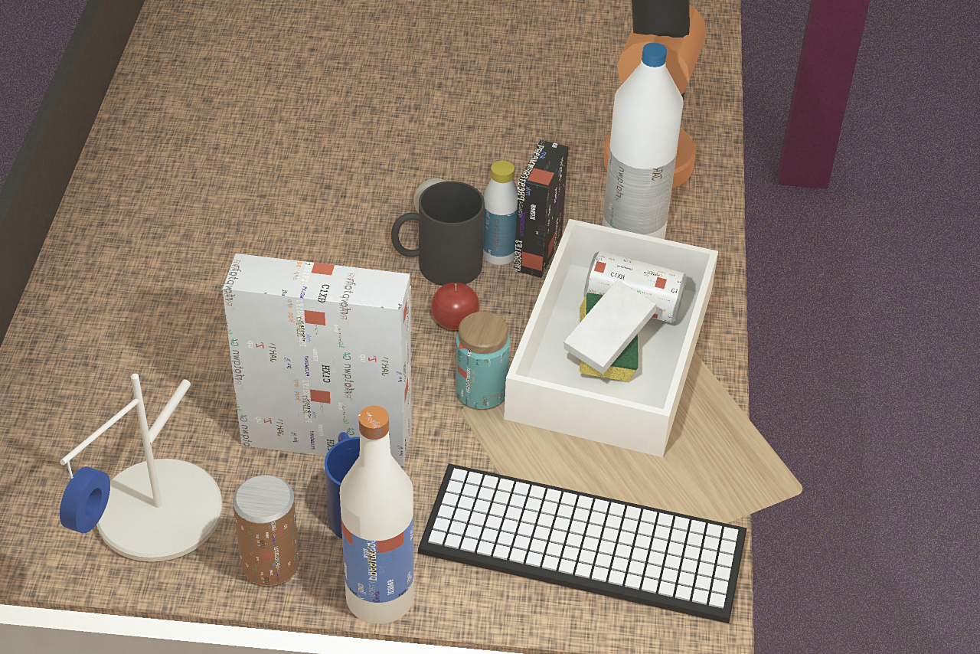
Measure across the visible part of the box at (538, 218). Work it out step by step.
Real size ≈ 18.2 cm
Opposite edges: (534, 276), (545, 141)
Size in pixels = √((545 - 534)² + (276 - 141)²) = 135 px
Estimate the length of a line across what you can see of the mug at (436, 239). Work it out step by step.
Real size ≈ 13.3 cm
Opposite edges: (435, 283), (439, 182)
Size in pixels = √((439 - 435)² + (283 - 182)²) = 101 px
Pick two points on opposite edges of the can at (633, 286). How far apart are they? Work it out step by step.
Real size ≈ 12.2 cm
Opposite edges: (588, 274), (681, 299)
Size in pixels = √((681 - 588)² + (299 - 274)²) = 96 px
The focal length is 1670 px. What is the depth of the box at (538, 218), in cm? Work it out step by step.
Depth = focal length · real size / size in pixels = 1670 · 18.2 / 135 = 225.1 cm
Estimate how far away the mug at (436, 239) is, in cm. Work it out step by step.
Depth = focal length · real size / size in pixels = 1670 · 13.3 / 101 = 219.9 cm
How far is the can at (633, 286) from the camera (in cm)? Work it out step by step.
Depth = focal length · real size / size in pixels = 1670 · 12.2 / 96 = 212.2 cm
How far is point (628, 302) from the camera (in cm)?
206.5
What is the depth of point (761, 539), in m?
3.07
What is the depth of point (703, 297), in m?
2.10
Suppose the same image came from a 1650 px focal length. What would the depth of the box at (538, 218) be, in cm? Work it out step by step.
Depth = focal length · real size / size in pixels = 1650 · 18.2 / 135 = 222.4 cm
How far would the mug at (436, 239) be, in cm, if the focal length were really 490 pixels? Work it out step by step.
Depth = focal length · real size / size in pixels = 490 · 13.3 / 101 = 64.5 cm
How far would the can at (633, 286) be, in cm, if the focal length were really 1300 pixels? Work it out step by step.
Depth = focal length · real size / size in pixels = 1300 · 12.2 / 96 = 165.2 cm
